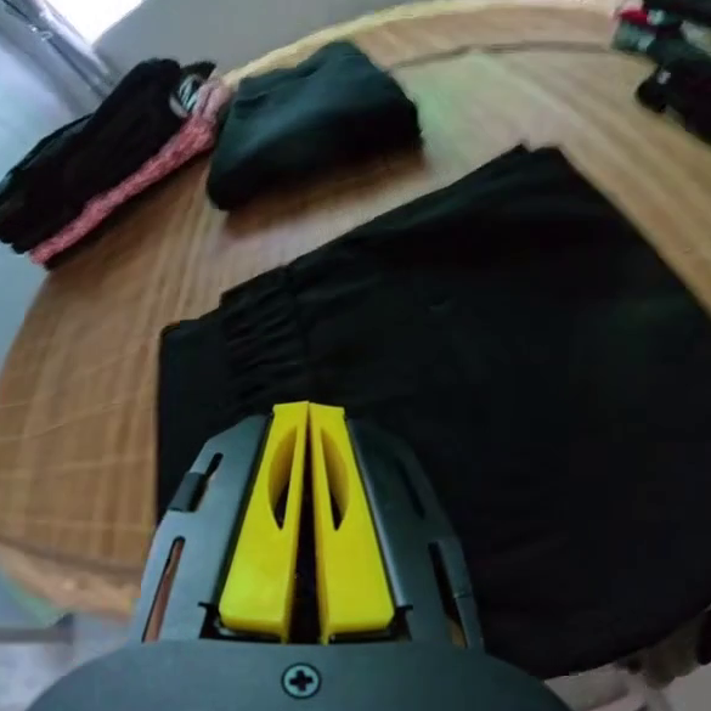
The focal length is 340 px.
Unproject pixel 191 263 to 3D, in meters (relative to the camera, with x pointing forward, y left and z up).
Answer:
(0.508, 0.258, 0.158)

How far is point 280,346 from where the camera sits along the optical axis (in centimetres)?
31.2

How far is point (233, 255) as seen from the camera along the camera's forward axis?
472 mm

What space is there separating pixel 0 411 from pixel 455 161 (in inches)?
44.66

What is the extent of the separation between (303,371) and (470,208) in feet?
0.703

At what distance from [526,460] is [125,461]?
1.392 ft

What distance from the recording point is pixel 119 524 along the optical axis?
300 millimetres

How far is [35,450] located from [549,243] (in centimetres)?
82.3

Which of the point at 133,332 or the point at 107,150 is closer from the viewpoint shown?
the point at 133,332

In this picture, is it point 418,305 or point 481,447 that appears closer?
point 481,447

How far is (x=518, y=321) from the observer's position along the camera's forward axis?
252 mm

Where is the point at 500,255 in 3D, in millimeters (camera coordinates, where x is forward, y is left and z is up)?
(284, -126, 88)

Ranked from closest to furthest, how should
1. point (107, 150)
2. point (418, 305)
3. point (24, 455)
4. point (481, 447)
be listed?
point (481, 447)
point (418, 305)
point (24, 455)
point (107, 150)

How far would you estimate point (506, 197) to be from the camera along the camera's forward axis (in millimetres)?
298

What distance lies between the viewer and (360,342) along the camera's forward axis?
0.287 metres

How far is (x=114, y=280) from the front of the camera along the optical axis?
610 millimetres

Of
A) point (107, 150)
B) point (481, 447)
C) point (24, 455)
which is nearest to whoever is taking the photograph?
point (481, 447)

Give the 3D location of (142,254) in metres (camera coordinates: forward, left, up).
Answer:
(0.610, 0.425, 0.225)

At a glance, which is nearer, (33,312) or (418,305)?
(418,305)

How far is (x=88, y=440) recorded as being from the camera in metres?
0.393

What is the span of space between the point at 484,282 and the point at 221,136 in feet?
1.861

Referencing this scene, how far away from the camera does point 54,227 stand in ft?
2.428

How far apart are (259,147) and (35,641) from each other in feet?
7.252
